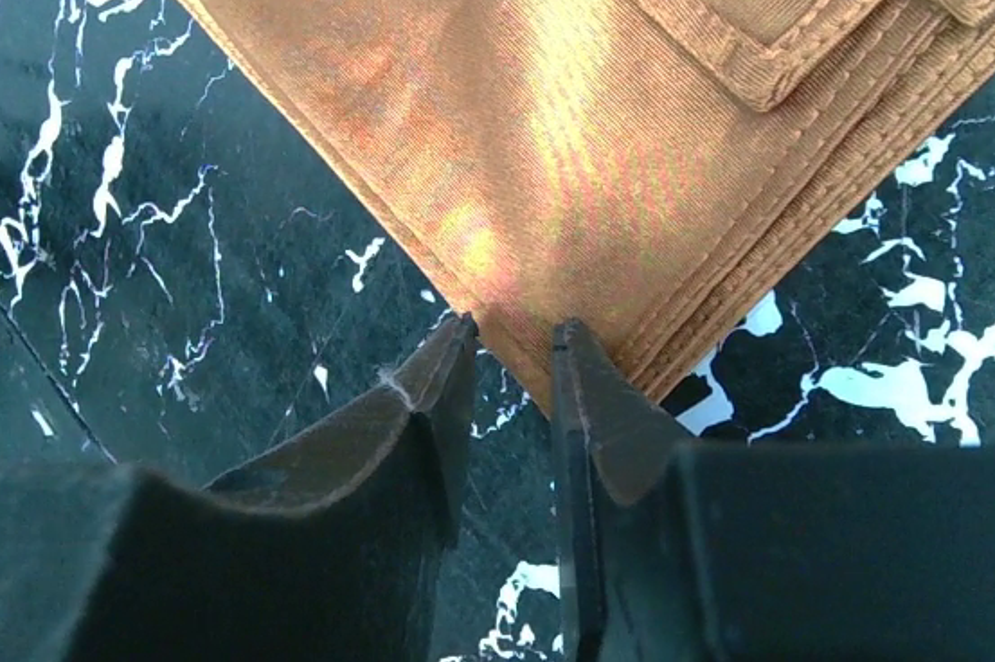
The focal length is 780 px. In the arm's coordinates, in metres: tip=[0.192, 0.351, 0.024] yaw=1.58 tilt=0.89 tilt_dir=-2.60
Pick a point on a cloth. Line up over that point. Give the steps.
Cloth: pixel (612, 24)
Spot straight below the gripper: (526, 328)
Error right in the picture ~ 0.020 m
Error up in the picture ~ 0.057 m
Picture right, in the arm's axes = (cos(yaw), sin(yaw)) = (cos(1.58), sin(1.58)) = (-0.009, 1.000)
Picture up, in the arm's axes = (-sin(yaw), cos(yaw)) = (-1.000, -0.009)
Move = error right * picture right + error up * picture up = 0.020 * (-0.009, 1.000) + 0.057 * (-1.000, -0.009) = (-0.057, 0.019) m
New position = tip + move = (0.192, 0.351) + (-0.057, 0.019) = (0.135, 0.370) m
Distance to move = sqrt((-0.057)**2 + 0.019**2) = 0.060 m
Lined up before the move (within 0.02 m)? 0.060 >= 0.02, so no
